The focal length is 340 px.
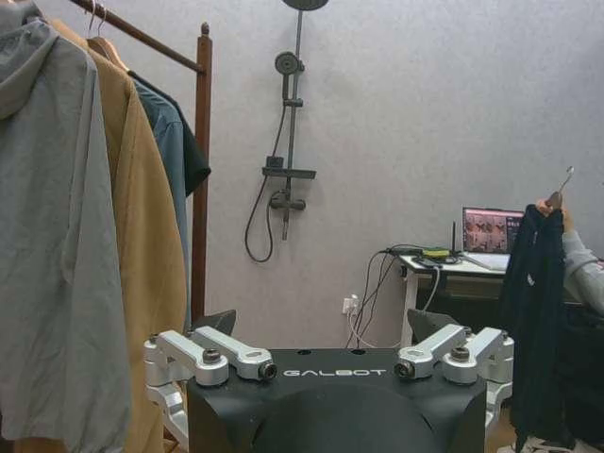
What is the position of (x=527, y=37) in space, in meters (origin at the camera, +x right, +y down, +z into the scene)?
(1.255, -1.018, 1.837)

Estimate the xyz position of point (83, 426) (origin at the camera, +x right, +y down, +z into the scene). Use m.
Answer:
(-0.327, 0.311, 0.520)

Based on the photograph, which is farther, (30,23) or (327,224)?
(327,224)

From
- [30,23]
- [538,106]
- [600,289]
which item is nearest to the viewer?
[30,23]

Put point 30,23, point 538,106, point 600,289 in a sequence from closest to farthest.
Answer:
point 30,23
point 600,289
point 538,106

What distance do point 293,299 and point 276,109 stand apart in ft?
3.488

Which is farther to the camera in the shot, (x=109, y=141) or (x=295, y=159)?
(x=295, y=159)

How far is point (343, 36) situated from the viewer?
71.46 inches

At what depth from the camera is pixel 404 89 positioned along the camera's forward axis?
1854 millimetres

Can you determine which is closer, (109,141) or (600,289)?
(109,141)

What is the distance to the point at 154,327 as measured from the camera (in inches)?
24.40

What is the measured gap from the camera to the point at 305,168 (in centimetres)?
189.0

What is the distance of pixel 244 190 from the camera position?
1895mm

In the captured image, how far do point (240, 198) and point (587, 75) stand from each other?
79.87 inches

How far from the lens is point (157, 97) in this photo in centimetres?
71.4

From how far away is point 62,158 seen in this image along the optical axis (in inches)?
21.27

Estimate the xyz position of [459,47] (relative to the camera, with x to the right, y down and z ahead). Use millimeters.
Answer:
(885, -960, 1835)

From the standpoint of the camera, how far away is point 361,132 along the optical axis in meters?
1.875

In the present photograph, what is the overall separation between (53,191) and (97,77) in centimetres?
19.5

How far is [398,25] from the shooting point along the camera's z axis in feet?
5.954

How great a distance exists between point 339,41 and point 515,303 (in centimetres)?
150.3

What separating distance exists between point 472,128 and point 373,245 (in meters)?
0.849

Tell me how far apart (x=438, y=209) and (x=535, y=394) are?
3.570ft
